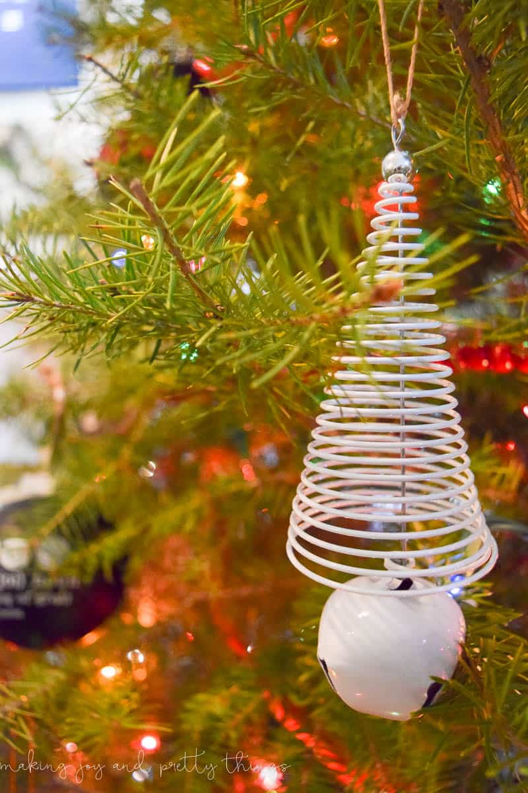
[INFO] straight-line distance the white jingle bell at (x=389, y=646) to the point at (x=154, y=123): 20 cm
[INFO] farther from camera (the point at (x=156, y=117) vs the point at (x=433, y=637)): the point at (x=156, y=117)
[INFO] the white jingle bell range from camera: 20 cm
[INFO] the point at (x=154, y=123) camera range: 29 cm
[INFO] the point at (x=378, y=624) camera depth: 20 cm
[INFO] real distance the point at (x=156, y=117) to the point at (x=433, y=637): 20 cm
